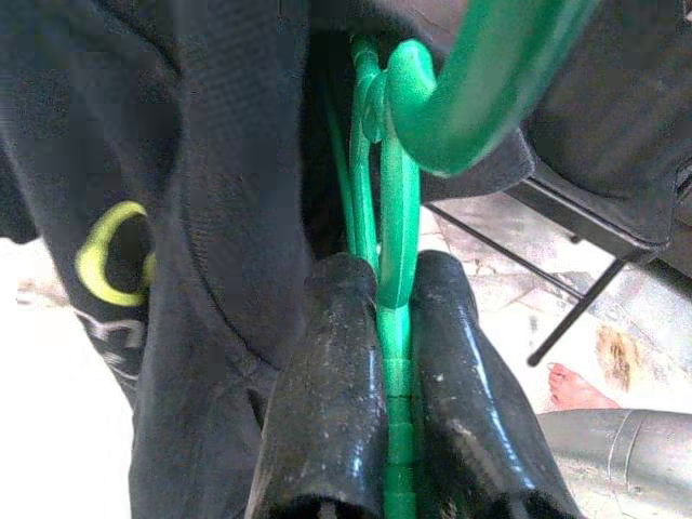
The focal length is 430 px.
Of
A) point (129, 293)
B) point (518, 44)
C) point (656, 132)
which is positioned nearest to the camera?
point (518, 44)

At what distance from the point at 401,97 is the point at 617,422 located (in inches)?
15.38

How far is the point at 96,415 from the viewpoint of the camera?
2.399 feet

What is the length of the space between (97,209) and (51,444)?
74.3 cm

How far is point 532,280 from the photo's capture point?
3.512 ft

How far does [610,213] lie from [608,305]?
494 mm

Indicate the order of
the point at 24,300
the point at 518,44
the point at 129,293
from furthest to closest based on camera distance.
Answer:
1. the point at 24,300
2. the point at 129,293
3. the point at 518,44

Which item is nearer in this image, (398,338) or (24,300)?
(398,338)

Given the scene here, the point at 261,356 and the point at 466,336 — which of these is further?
the point at 261,356

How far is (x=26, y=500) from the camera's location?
25.81 inches

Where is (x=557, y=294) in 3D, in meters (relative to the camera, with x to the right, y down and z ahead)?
(0.524, 0.080, 1.063)

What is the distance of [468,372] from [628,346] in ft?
3.873

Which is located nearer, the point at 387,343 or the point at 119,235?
the point at 387,343

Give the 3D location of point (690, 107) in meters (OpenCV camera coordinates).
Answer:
(0.452, -0.203, 0.562)

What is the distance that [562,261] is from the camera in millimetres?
1124

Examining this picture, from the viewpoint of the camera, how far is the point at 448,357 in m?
0.063

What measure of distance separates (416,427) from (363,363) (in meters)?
0.013

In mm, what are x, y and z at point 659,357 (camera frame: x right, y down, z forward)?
(749, 227, 1023)

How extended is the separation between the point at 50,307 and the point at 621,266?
1.080m

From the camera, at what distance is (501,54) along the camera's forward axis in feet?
0.216

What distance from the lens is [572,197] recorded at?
69.2 cm

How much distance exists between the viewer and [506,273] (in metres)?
1.065

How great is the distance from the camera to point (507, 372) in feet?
0.210
